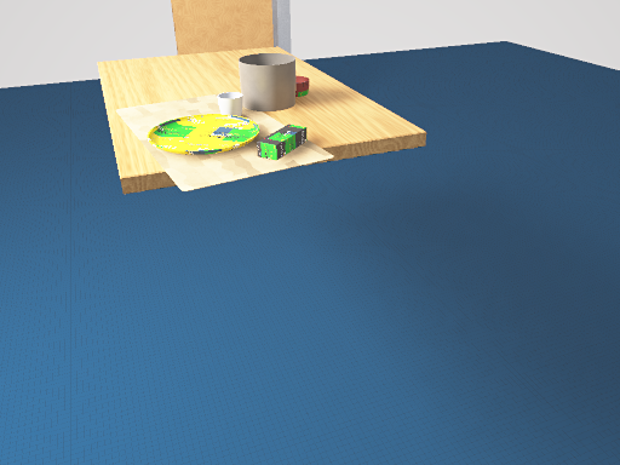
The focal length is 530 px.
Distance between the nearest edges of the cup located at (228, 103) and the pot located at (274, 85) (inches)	0.9 inches
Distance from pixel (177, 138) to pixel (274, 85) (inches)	9.1 inches
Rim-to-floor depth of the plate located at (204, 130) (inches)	0.4 inches
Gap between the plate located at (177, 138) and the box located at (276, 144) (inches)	1.2 inches
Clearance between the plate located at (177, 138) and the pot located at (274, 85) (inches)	3.1 inches
